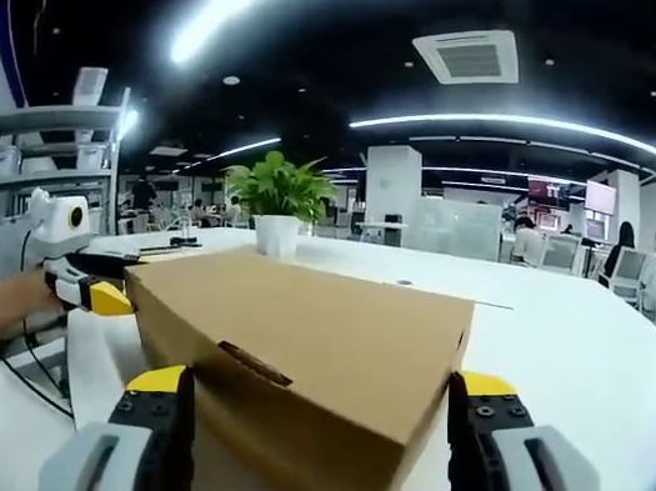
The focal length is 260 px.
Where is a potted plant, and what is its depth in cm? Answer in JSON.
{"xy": [281, 194], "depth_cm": 77.7}
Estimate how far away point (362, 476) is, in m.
0.062
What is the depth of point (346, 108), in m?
3.493
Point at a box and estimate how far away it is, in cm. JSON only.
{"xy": [323, 369], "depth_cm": 8.7}
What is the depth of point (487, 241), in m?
0.946
